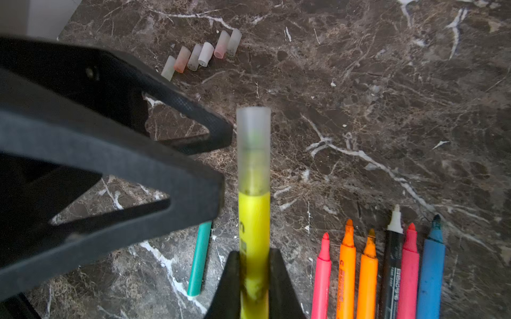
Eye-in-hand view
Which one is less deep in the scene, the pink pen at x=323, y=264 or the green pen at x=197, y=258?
The pink pen.
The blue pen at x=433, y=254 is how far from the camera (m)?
0.17m.
